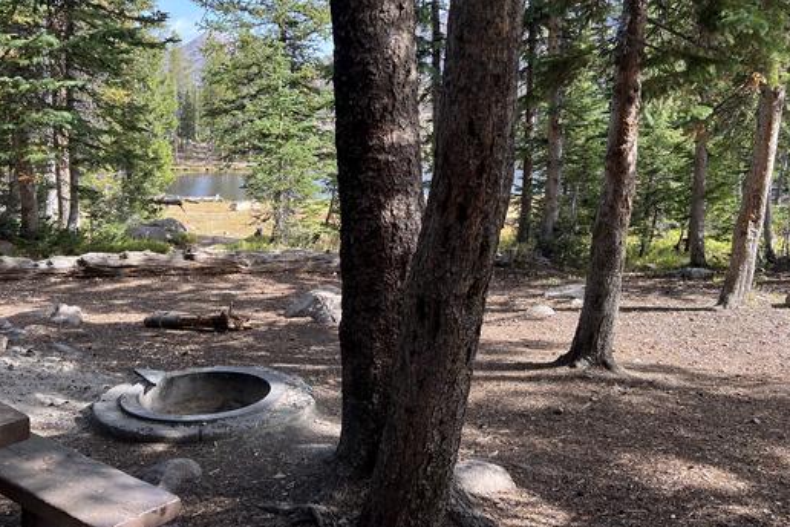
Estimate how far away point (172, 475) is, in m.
3.763
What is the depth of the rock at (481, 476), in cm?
374.6
